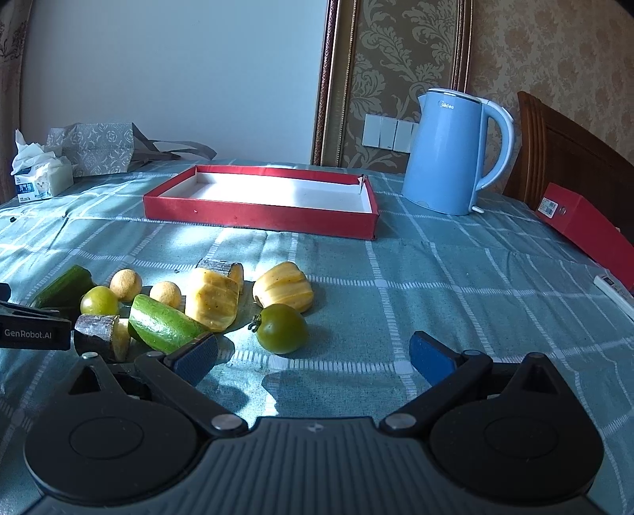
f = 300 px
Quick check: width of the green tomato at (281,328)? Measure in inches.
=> Approximately 1.4in
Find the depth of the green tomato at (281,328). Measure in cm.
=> Approximately 19.0cm
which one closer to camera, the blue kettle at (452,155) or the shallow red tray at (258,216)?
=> The shallow red tray
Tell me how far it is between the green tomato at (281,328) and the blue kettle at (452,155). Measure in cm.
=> Approximately 45.4cm
